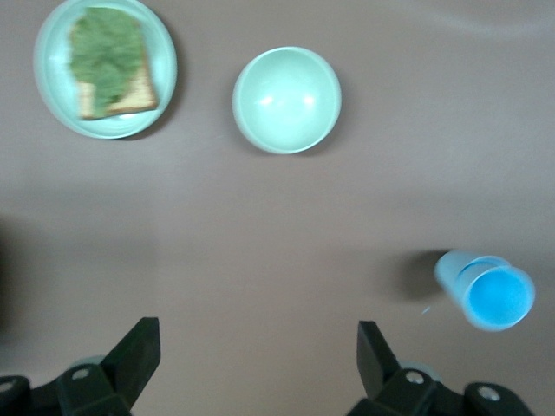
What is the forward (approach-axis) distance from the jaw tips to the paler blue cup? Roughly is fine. about 11 inches
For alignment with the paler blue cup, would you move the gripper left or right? right
